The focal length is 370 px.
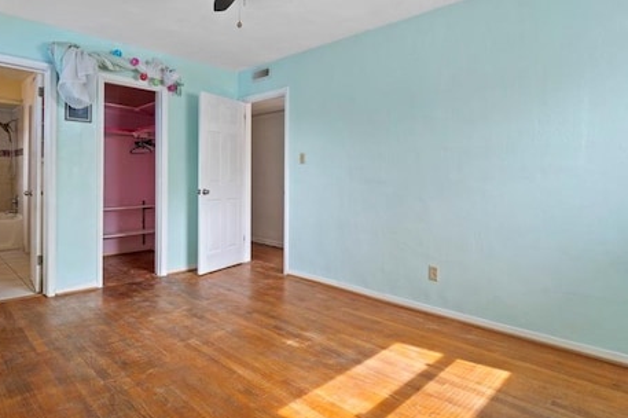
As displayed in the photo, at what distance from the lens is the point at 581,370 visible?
2.44 metres

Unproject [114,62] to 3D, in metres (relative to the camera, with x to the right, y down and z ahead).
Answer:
(-2.08, -1.52, 3.60)

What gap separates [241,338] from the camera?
2.69 meters

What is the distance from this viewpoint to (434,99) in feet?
10.5

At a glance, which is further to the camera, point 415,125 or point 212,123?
point 212,123

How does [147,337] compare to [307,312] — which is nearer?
[147,337]

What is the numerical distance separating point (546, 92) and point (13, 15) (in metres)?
4.39

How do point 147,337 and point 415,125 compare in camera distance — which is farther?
point 415,125

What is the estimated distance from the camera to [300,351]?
2.55m

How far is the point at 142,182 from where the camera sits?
5.77 meters

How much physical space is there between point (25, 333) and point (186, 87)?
297cm

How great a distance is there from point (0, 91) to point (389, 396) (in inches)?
251

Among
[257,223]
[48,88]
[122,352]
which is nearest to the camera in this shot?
[122,352]

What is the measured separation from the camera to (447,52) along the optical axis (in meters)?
3.09

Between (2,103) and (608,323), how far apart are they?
25.8 feet

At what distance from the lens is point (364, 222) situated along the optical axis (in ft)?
12.3

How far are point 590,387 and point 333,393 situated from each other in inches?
56.5

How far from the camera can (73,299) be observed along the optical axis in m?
3.38

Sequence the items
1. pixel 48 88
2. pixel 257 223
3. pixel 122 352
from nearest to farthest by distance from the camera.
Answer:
pixel 122 352 < pixel 48 88 < pixel 257 223

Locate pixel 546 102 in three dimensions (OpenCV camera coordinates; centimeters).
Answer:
(161, -76, 267)

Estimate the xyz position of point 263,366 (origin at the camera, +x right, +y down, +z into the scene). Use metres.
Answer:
(-0.32, 0.95, 2.33)

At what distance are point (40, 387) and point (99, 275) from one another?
1899 millimetres

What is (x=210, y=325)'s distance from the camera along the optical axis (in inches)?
114
